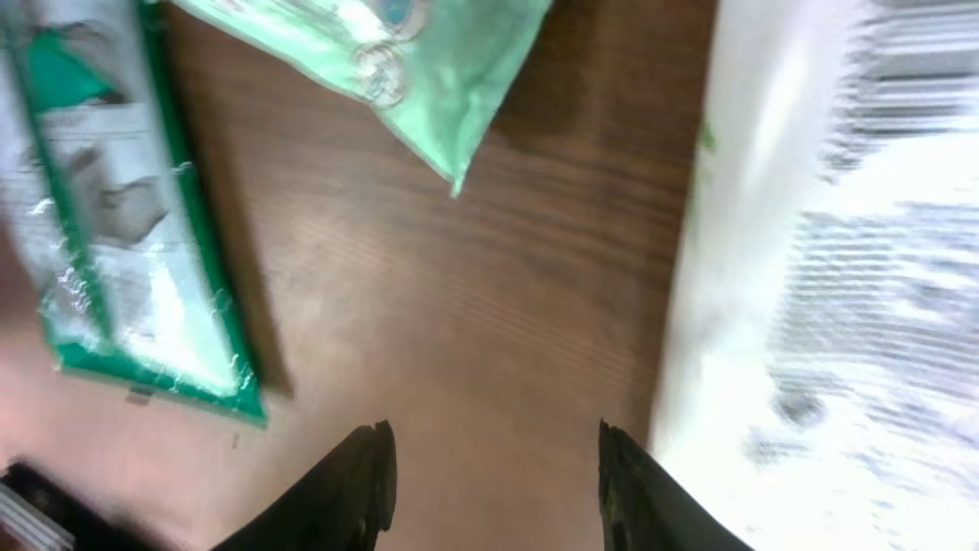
Prompt: What horizontal-and-vertical displacement aligns the gripper with the green glove package @ (422, 55)? Round it.
Response: left 0.01 metres, up 0.07 metres

